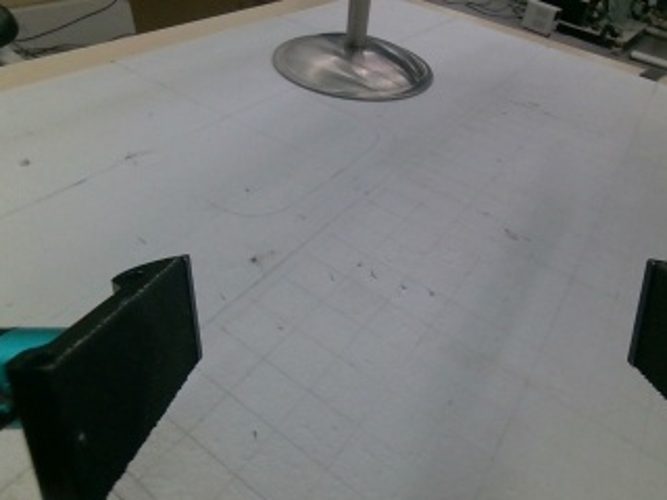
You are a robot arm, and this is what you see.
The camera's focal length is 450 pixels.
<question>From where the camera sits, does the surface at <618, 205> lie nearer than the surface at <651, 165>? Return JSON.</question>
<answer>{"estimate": true}</answer>
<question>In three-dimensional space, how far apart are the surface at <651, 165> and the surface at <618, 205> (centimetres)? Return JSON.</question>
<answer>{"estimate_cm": 8.4}</answer>
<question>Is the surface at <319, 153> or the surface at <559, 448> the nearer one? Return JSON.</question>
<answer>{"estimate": "surface at <559, 448>"}</answer>
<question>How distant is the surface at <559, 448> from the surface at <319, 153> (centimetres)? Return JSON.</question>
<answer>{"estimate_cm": 22.3}</answer>
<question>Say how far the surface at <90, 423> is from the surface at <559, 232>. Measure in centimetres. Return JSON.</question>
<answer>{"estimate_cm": 26.8}</answer>
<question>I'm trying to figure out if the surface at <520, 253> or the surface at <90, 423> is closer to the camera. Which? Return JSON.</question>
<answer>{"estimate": "surface at <90, 423>"}</answer>
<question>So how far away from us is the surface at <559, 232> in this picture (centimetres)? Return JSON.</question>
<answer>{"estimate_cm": 26.7}</answer>
